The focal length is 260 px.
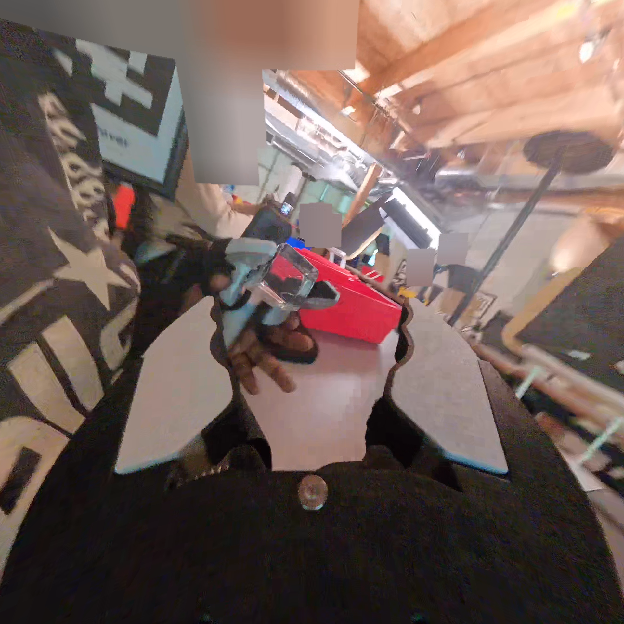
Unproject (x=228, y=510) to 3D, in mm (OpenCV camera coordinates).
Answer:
(-15, 36, 47)

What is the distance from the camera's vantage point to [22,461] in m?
0.11

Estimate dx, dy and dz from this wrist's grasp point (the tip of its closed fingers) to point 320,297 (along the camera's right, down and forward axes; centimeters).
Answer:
(0.7, -0.3, 5.6)

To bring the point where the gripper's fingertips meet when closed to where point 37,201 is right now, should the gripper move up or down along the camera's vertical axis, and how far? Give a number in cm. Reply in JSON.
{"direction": "up", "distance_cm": 6.1}

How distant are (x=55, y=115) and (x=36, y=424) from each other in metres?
0.25

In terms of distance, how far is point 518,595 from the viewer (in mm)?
39

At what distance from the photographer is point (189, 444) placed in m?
0.06

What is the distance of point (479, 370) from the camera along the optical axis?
0.08m

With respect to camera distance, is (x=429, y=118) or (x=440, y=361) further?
(x=429, y=118)

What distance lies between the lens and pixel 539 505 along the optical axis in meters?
0.05

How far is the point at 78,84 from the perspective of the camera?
0.37m

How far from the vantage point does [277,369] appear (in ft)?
0.77

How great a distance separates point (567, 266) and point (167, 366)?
20.581ft

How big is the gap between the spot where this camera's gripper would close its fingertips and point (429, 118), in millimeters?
5752

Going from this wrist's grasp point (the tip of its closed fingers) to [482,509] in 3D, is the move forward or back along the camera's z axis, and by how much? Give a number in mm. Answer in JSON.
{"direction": "back", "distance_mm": 94}

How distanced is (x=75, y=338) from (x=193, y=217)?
89.0cm

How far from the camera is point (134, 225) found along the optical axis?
97.5cm

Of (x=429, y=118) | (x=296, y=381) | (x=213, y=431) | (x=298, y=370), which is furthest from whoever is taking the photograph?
(x=429, y=118)

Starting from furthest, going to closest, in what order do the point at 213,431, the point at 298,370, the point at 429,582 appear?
the point at 298,370 > the point at 213,431 > the point at 429,582

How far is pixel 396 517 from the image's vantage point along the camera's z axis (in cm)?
4.7

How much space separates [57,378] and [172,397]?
0.12m

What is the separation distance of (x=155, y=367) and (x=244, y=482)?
0.164ft

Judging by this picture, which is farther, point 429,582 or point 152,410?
point 152,410

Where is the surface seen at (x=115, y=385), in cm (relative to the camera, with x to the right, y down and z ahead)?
(-5.7, 2.1, 7.6)

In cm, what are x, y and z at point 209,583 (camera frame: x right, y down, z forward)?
(-1.5, 4.1, 3.9)

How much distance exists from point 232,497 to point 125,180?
1.858 ft

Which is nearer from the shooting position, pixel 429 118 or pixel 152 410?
pixel 152 410
